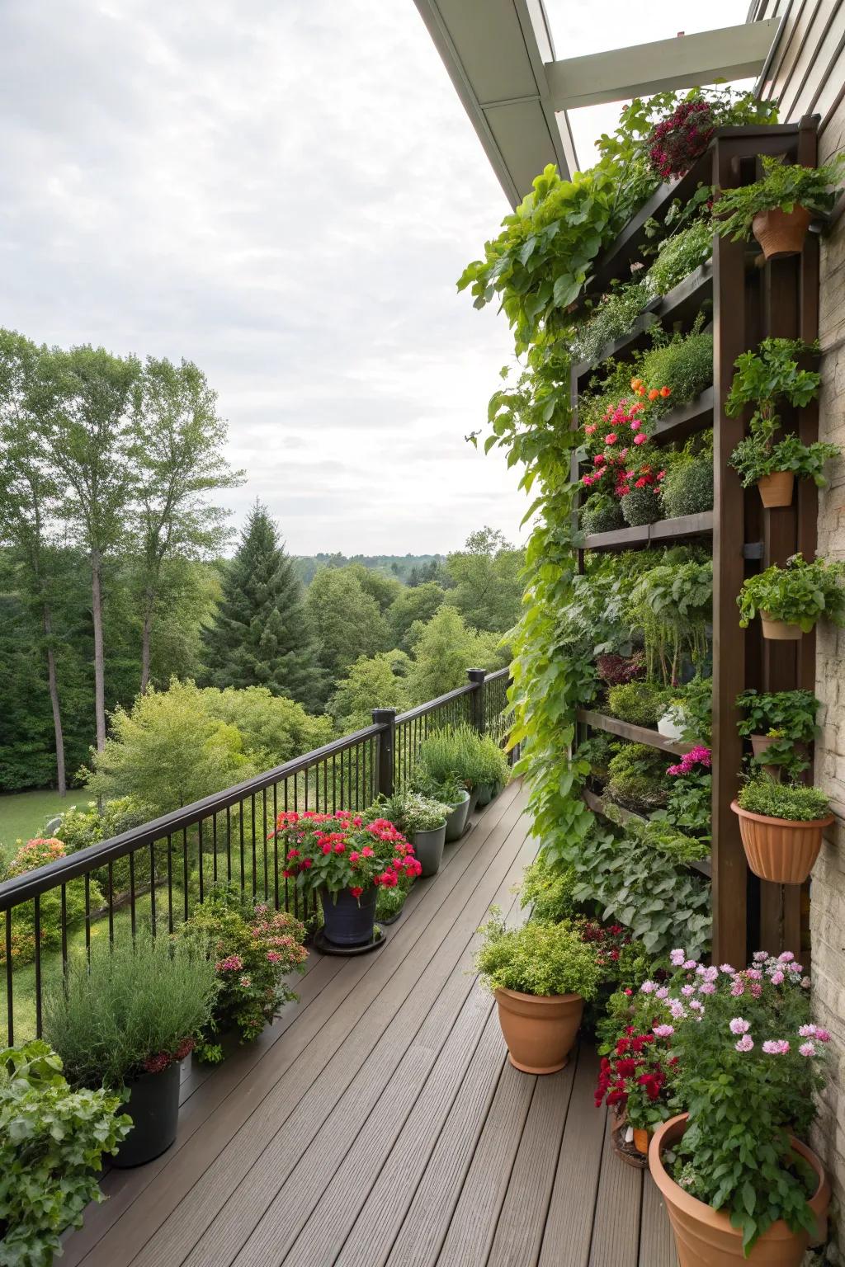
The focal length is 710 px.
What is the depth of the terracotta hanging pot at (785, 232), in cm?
167.8
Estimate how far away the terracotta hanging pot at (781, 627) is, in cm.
166.2
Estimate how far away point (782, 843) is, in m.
1.592
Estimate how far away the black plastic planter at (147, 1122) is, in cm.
192.1
